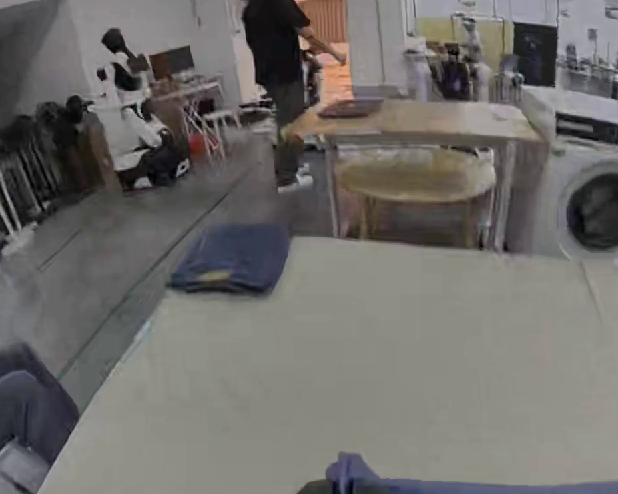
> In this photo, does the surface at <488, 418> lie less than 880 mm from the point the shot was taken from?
yes
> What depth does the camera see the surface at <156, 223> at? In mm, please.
2800 mm
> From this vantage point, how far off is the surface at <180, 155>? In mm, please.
3520 mm
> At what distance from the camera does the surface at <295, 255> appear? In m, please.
0.964 m
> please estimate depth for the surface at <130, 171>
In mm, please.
3359 mm
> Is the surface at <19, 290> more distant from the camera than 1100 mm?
yes
